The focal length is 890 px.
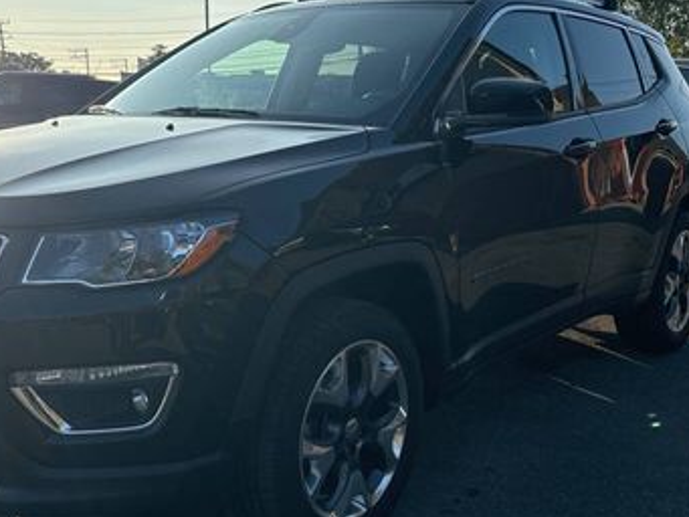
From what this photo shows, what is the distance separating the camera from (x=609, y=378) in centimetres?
482

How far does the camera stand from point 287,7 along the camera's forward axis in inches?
164

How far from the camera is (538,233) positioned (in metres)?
3.67

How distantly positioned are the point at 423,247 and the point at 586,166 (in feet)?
4.43

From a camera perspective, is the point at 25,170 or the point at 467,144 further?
the point at 467,144

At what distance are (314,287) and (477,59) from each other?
1300 millimetres

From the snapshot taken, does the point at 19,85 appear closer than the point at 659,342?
No

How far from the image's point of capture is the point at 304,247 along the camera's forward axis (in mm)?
2548

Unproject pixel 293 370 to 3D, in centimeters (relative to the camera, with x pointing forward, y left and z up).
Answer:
(255, 15, -32)

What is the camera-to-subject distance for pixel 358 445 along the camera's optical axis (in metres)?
2.91

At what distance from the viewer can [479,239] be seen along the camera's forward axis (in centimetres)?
329

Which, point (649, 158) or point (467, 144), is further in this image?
point (649, 158)

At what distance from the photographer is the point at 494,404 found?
4383mm

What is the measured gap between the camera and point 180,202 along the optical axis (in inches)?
91.3

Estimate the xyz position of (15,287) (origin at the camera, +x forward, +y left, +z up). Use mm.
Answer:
(2204, 827, -73)

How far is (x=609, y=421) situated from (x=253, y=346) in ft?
7.68

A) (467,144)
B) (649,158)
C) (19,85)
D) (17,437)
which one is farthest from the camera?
(19,85)

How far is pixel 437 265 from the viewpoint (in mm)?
3063

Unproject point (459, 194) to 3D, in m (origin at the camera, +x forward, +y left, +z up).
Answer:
(3.16, -0.40, 0.22)

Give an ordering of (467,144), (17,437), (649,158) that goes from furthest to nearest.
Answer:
(649,158) → (467,144) → (17,437)

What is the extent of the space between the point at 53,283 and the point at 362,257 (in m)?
0.95

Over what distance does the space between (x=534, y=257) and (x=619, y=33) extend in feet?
5.57

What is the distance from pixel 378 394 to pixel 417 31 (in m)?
1.41
